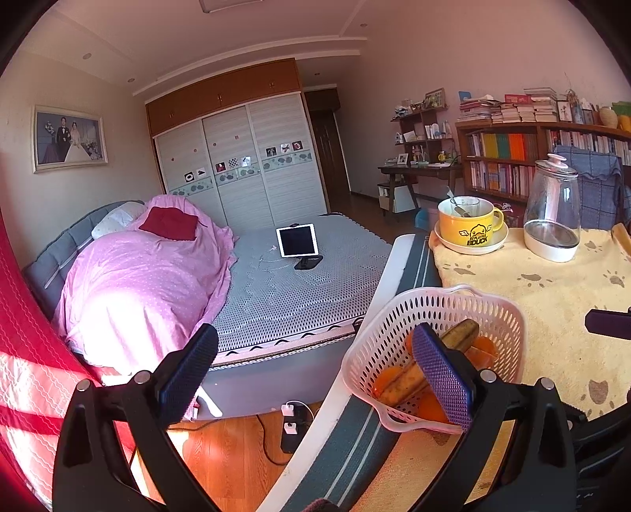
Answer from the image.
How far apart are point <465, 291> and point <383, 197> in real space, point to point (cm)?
It's about 313.1 centimetres.

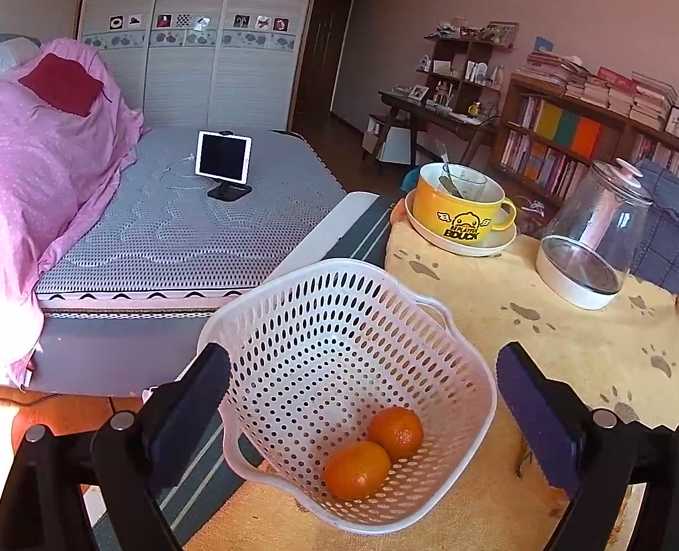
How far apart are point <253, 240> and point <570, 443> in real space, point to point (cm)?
It's about 103.6 centimetres.

